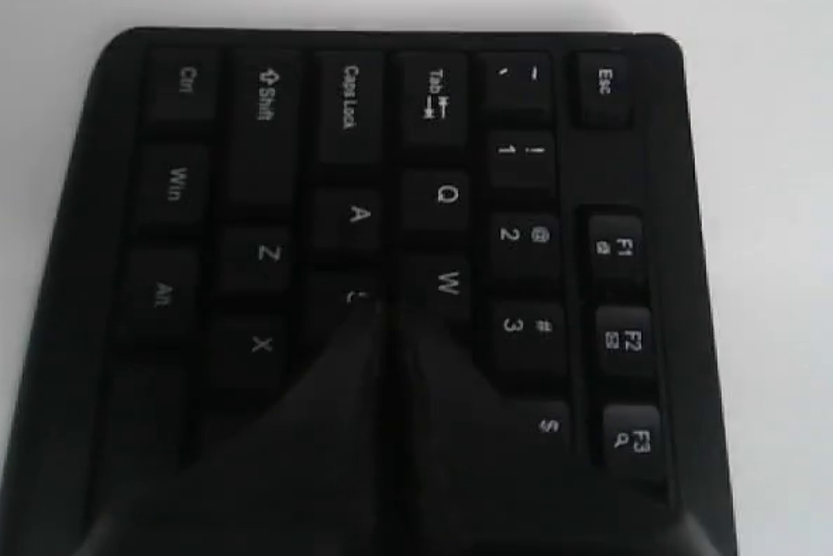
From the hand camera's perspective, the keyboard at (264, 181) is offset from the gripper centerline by 0.023 meters up.
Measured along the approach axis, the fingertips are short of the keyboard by 0.041 meters.
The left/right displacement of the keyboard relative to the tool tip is 0.026 meters left.
